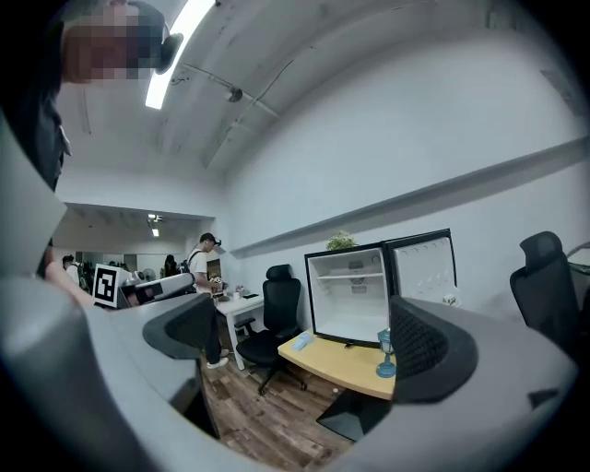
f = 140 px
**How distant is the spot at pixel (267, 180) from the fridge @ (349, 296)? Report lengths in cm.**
~159 cm

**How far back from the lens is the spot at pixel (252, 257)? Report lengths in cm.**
I'd estimate 208 cm.

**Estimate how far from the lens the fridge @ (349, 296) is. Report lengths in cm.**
About 78 cm from the camera.

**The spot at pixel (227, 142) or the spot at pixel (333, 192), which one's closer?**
The spot at pixel (333, 192), by the look of it.

